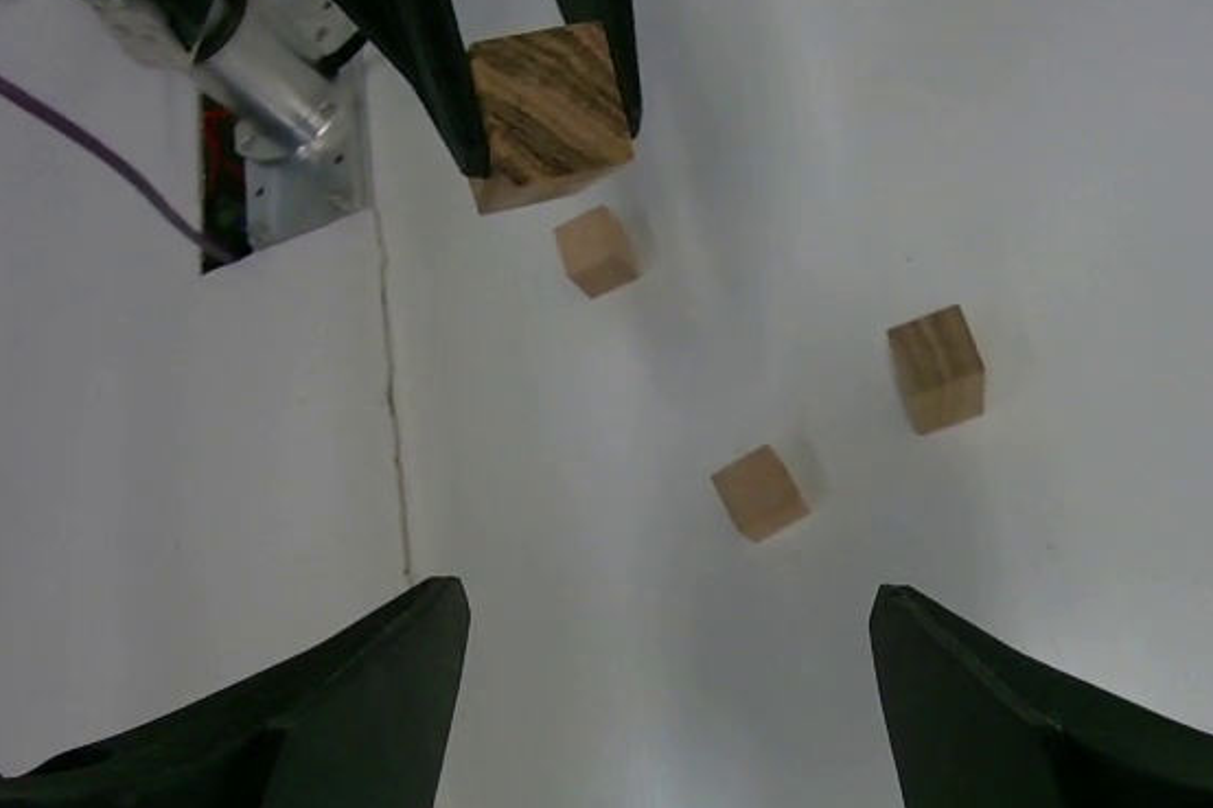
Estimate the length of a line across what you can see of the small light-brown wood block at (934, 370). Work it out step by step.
Physical size ≈ 3.2 cm
Edges: (898, 383), (979, 356)
Size in pixels = √((979 − 898)² + (383 − 356)²) = 85 px
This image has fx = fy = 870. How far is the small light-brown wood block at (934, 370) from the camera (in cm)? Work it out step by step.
Depth = focal length × physical size / size in pixels = 870 × 3.2 / 85 = 32.8 cm
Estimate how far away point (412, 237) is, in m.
0.50
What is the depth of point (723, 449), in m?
0.41
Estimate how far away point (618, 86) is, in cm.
19.2
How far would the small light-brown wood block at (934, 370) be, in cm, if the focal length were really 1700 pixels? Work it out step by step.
Depth = focal length × physical size / size in pixels = 1700 × 3.2 / 85 = 64.0 cm
